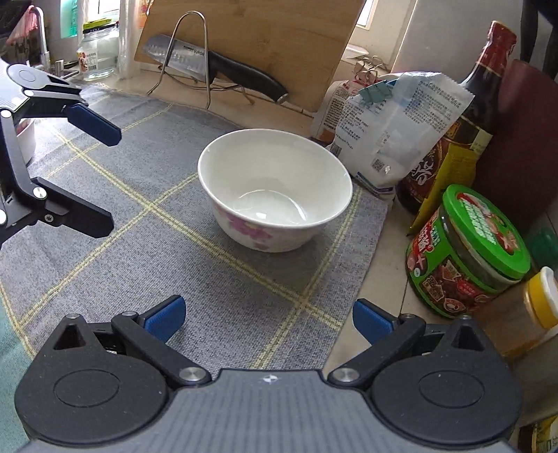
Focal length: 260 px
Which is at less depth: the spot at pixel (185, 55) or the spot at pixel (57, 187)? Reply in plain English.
Going with the spot at pixel (57, 187).
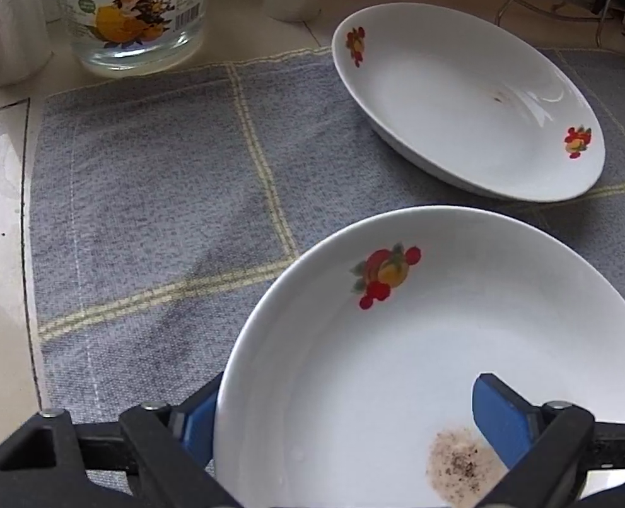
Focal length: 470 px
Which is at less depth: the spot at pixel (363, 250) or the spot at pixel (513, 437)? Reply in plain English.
Going with the spot at pixel (513, 437).
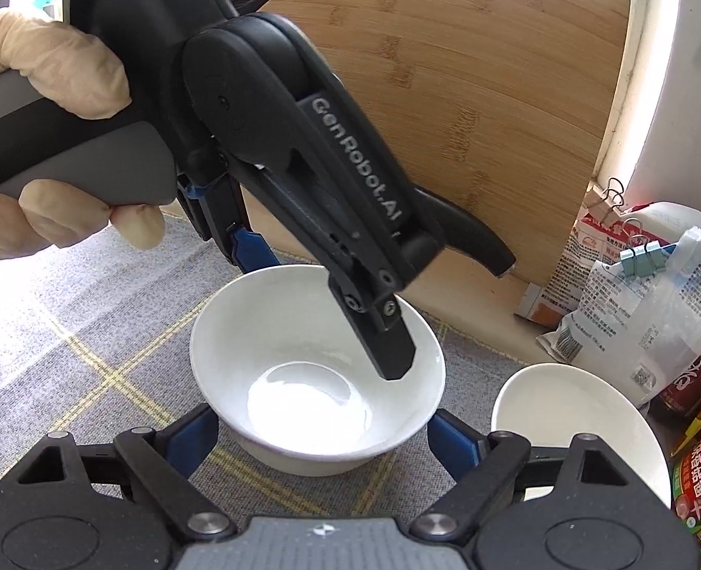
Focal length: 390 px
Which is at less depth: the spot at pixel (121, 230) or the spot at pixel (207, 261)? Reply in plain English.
Going with the spot at pixel (121, 230).
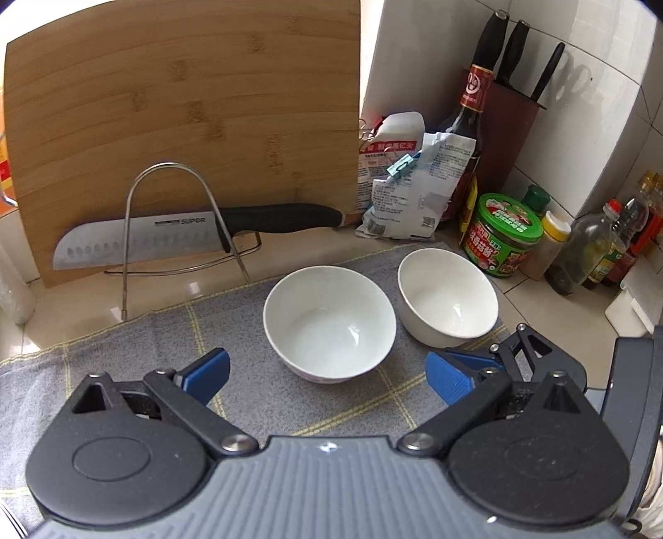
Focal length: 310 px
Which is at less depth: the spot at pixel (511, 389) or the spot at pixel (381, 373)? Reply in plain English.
Going with the spot at pixel (511, 389).
